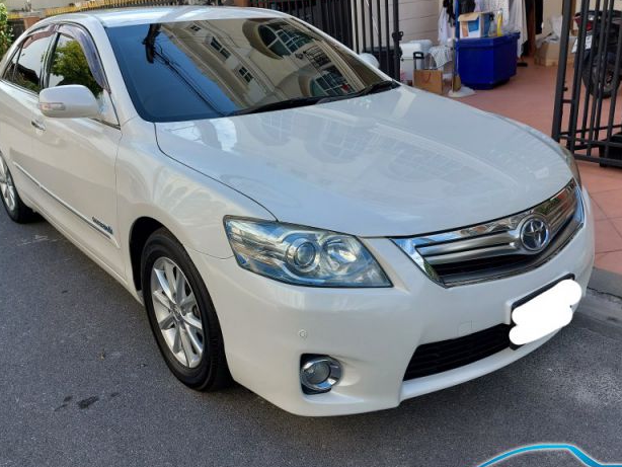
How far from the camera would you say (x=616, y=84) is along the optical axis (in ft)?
16.1

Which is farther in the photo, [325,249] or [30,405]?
[30,405]

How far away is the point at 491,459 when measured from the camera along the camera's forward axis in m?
2.40

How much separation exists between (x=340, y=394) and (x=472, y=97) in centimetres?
684

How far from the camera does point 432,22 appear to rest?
391 inches

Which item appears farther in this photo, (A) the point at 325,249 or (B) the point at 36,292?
(B) the point at 36,292

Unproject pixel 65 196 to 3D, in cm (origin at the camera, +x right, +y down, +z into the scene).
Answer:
(-143, -22, 362)

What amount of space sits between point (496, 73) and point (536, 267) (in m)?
6.80

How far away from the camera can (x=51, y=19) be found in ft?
13.6

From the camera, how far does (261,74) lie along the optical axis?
133 inches

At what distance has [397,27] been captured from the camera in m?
7.25

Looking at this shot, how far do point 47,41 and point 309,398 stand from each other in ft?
10.1

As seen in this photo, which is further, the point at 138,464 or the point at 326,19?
the point at 326,19

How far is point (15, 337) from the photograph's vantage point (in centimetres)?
343

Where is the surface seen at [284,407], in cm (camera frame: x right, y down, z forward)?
(-10, 63, 231)

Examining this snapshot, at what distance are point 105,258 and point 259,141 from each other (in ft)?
3.82

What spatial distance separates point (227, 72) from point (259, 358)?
1.65m

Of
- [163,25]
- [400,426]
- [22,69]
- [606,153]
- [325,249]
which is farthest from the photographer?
[606,153]

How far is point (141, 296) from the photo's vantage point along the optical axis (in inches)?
120

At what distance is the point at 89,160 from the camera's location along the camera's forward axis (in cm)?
317

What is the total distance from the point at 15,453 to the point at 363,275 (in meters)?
1.60

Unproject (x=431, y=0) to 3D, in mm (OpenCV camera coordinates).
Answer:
(1832, -3567, 9767)

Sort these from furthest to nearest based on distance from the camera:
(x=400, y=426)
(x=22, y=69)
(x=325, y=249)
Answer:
(x=22, y=69)
(x=400, y=426)
(x=325, y=249)
